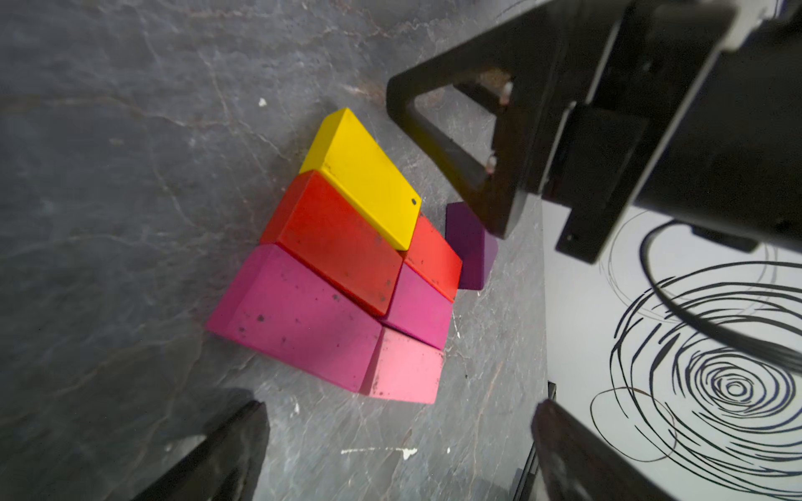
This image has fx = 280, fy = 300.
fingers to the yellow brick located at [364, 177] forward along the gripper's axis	0.057 meters
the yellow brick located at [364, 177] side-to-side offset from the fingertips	left: 0.014 meters
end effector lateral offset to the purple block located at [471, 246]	right: 0.050 meters
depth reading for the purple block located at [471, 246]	0.189 meters
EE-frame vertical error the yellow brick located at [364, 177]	up: 0.061 meters
